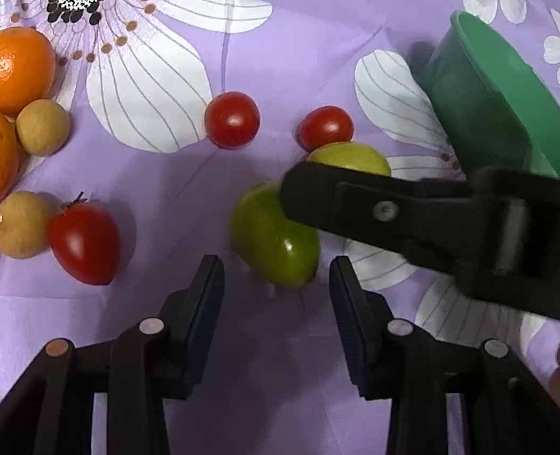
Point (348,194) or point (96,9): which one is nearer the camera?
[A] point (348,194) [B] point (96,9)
A
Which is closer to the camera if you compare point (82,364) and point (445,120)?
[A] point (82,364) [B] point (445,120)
A
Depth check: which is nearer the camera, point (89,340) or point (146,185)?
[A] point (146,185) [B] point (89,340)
B
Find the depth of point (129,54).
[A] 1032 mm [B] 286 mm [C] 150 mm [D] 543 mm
C
